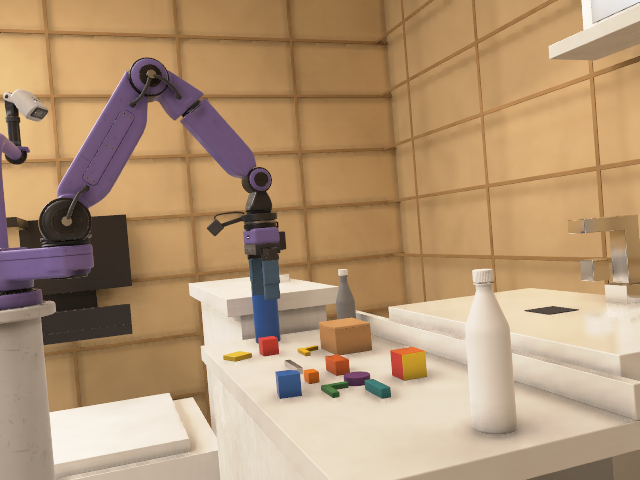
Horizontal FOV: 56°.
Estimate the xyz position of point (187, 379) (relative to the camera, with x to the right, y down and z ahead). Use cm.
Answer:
(-66.8, 70.3, 301.3)

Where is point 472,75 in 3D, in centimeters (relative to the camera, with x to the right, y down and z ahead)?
(68.3, -73.6, 267.5)

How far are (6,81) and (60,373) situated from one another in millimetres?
1378

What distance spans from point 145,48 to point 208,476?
2.119 meters

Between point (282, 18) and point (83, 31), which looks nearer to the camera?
point (83, 31)

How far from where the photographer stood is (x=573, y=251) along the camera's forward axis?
2.186m

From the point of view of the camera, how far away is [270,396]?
1.079 metres

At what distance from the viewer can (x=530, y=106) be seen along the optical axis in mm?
2337

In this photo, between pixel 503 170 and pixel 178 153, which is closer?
pixel 503 170

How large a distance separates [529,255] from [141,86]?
5.988 ft

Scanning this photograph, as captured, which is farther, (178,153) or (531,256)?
(178,153)

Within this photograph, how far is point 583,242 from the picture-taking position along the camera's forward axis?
2.136 meters

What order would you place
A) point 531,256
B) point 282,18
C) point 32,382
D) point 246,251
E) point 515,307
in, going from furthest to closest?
point 282,18 → point 531,256 → point 515,307 → point 246,251 → point 32,382

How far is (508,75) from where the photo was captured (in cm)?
244.5

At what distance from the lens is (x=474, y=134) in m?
2.697

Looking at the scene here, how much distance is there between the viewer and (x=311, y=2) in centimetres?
326.1

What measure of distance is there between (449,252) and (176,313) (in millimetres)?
1399

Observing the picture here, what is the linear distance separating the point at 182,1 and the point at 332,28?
2.671ft

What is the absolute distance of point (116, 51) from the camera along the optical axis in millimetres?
2916

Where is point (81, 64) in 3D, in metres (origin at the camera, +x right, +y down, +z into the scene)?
(-1.142, -0.840, 2.861)

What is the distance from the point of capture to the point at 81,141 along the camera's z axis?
9.374 ft

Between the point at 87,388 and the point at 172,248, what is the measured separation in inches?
30.55

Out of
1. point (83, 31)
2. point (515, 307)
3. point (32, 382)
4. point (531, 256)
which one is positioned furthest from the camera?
point (83, 31)
